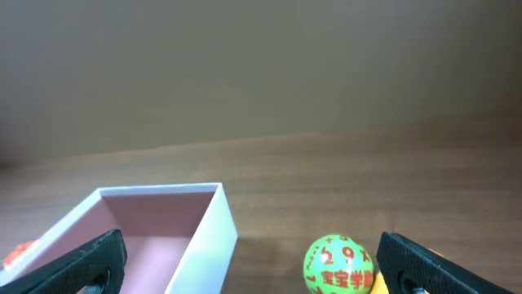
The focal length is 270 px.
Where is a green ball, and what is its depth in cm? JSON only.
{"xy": [338, 265], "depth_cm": 22.7}
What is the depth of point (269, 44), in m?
0.552
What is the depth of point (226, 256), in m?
0.318
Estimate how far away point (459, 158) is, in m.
0.432
